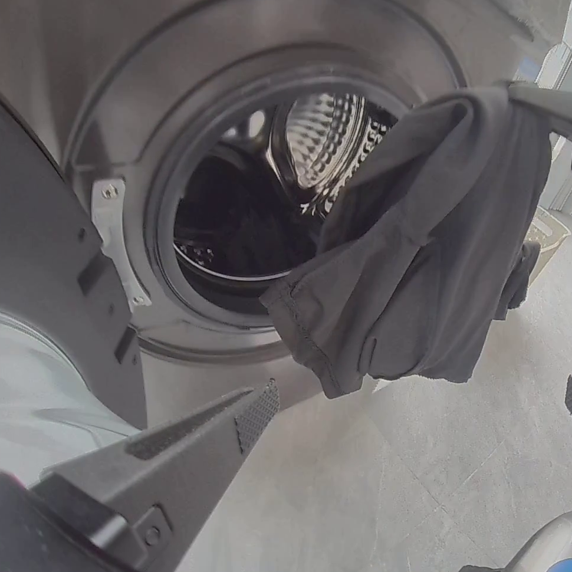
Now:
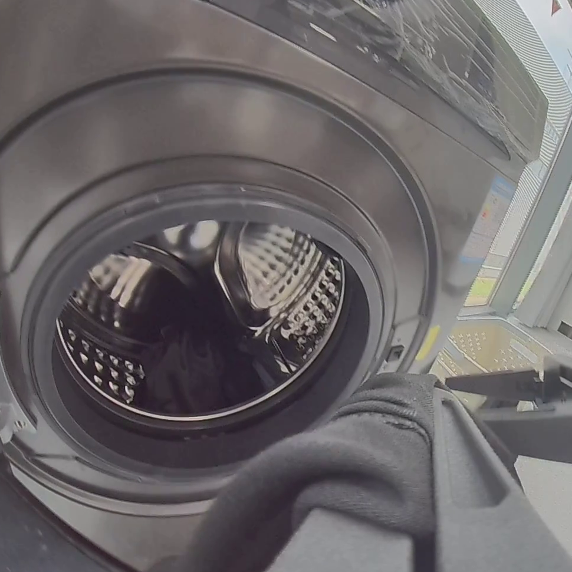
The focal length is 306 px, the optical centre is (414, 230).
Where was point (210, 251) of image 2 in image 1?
[260, 138]
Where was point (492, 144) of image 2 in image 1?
[520, 29]
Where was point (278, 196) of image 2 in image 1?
[355, 75]
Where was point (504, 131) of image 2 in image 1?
[531, 18]
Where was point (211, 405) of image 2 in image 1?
[280, 266]
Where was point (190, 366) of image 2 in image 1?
[260, 237]
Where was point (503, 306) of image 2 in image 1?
hidden
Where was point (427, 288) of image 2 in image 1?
hidden
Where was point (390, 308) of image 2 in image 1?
hidden
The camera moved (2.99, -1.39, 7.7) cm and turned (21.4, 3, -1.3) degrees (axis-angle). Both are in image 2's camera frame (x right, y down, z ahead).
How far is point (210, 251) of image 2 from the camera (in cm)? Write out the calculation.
Match in image 1: (260, 138)
Lens distortion: too large to triangulate
Depth by eye ≈ 43.0 cm
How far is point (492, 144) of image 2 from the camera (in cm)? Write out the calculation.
Match in image 1: (520, 29)
Lens distortion: too large to triangulate
Depth by eye ≈ 31.4 cm
